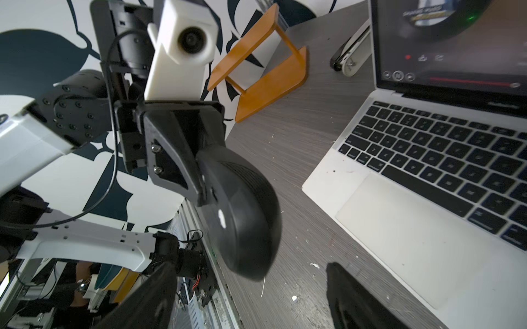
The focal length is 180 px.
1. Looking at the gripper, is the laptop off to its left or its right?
right
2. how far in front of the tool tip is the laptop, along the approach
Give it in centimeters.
14.4 centimeters
